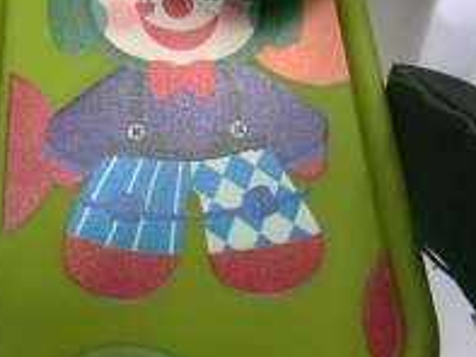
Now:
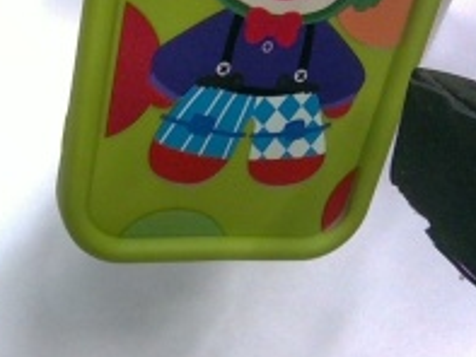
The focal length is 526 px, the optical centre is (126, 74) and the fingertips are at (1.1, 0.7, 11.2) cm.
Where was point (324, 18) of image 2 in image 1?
[241, 61]
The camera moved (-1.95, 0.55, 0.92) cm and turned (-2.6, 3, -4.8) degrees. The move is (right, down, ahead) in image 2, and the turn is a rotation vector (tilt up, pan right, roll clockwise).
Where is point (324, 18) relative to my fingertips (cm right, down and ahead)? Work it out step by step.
Same point in image 1: (241, 61)
Lens distortion: small
Without the rotation = (241, 61) rotated by (2.6, -3, 4.8) degrees = (214, 46)
Shift in x = 214 - 324 = -110 px
Pixels from centre = 214 - 126 = 88 px
Depth = (focal length × move right - pixels from centre × move ahead) / shift = (526 × (-1.95) - 88 × 0.92) / (-110) = (-1025.7 - 80.96) / (-110) = -1106.66 / (-110) = 10.1 cm
Right of the camera = (x - centre x) × depth / focal length = (324 - 126) × 10.1 / 526 = 3.8 cm
Down from the camera = (y - centre y) × depth / focal length = (18 - 74) × 10.1 / 526 = -1.1 cm
From the fingertips = (right, down, depth) - fingertips = (3.8, -1.1, 10.1) - (1.1, 0.7, 11.2) = (2.7, -1.8, -1.1) cm
Would the fingertips close on that exact spot? no
